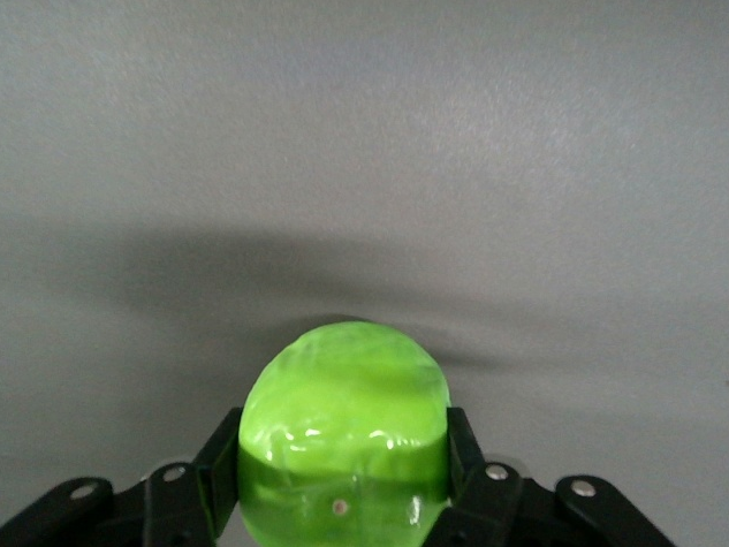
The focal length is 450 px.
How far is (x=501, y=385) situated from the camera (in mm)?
187

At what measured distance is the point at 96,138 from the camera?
172 mm

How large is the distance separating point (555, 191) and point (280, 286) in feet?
0.377

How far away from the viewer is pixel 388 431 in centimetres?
12.8

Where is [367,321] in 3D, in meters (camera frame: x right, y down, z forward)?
(0.001, 0.020, 0.182)

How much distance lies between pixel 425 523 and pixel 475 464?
0.029m

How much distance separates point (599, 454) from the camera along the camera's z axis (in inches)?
7.53

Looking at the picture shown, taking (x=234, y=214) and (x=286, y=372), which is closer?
(x=286, y=372)

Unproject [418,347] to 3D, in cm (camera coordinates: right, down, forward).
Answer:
(2.0, 2.7, 16.4)

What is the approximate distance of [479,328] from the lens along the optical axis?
18.2 cm

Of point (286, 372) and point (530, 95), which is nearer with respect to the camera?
point (286, 372)

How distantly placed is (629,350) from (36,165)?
0.251 m

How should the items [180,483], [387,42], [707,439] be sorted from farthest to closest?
[707,439]
[387,42]
[180,483]

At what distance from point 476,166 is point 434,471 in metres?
0.110

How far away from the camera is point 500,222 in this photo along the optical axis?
0.175 meters

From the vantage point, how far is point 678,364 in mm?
184

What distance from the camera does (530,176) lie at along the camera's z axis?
17.2cm
